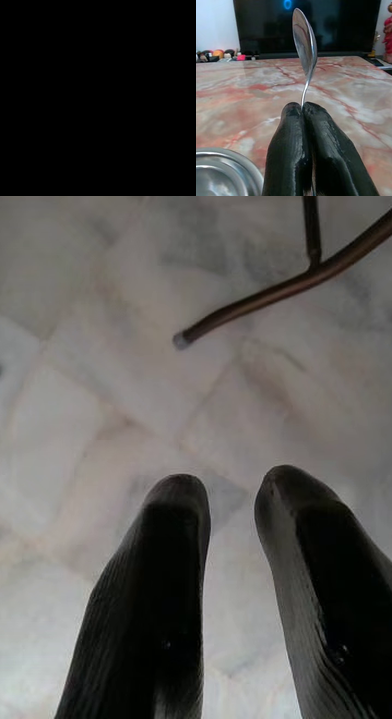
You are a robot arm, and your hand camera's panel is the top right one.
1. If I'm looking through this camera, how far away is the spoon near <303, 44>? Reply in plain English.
121 millimetres from the camera.
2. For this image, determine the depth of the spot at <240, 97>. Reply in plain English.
Roughly 418 millimetres.
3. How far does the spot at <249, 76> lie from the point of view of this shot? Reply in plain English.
Close to 575 millimetres.
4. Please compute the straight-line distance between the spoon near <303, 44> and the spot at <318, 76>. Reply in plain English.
roughly 423 millimetres
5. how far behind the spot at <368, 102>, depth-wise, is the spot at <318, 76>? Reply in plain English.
Depth difference is 160 millimetres.
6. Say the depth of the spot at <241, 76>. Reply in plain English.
574 millimetres.
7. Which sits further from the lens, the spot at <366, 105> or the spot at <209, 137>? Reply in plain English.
The spot at <366, 105> is further.
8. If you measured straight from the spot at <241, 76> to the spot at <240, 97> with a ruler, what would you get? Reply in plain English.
Around 180 millimetres, point to point.
